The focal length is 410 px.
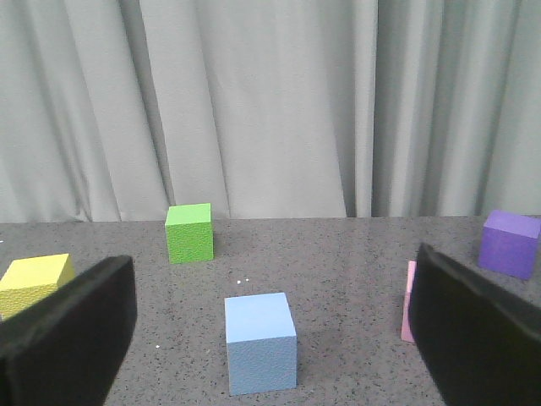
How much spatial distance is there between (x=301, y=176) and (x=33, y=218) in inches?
18.17

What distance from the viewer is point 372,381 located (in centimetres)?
38.2

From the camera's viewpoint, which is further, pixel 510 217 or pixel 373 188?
pixel 373 188

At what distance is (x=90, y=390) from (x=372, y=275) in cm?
49.2

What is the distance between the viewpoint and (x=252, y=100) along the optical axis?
64.9cm

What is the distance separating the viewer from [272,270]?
0.554 metres

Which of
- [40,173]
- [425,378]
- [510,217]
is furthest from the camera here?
[40,173]

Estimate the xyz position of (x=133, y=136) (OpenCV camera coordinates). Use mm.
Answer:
(-212, -73, 642)

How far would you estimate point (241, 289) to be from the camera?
516 millimetres

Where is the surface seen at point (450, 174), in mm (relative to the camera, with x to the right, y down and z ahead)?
(294, -16, 682)

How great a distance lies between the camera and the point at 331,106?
0.654 meters

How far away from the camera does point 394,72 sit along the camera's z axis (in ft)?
2.116

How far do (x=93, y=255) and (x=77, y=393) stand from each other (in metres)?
0.577

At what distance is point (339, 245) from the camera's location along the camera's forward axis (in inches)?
23.90

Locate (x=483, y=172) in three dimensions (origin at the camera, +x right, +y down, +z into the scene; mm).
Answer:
(357, -20, 700)

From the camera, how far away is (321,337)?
0.436 m

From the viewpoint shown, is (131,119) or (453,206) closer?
(131,119)

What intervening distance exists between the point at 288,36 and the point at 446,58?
9.77 inches

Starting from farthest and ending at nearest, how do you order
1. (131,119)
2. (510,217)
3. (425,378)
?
(131,119)
(510,217)
(425,378)

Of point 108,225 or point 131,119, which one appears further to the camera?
point 108,225

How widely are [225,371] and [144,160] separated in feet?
1.224

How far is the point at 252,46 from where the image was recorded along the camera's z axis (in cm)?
62.1

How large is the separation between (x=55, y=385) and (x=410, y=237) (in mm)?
610
